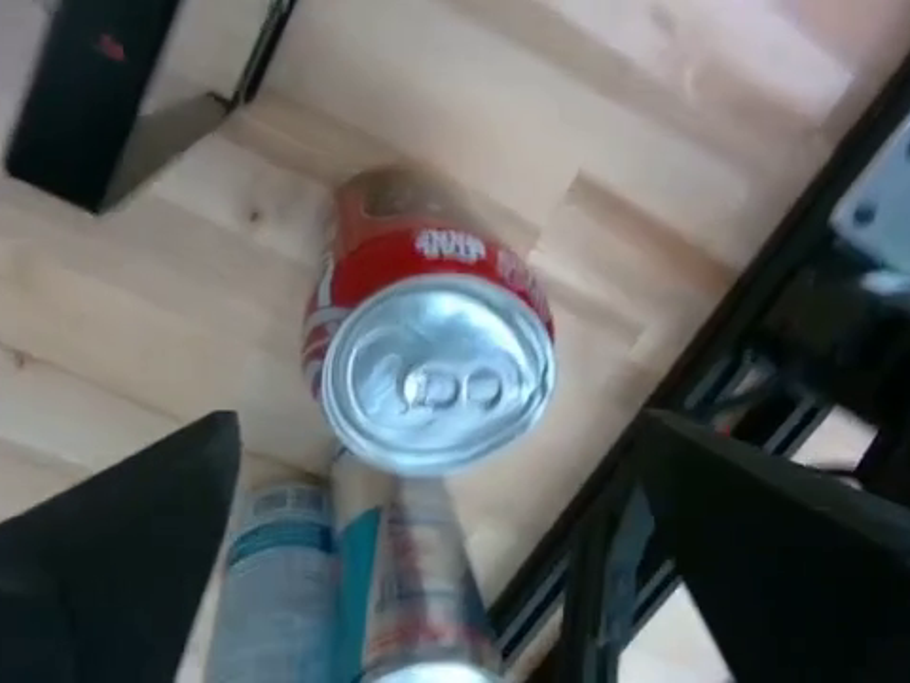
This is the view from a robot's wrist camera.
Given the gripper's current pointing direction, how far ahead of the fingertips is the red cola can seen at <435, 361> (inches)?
1.4 in.
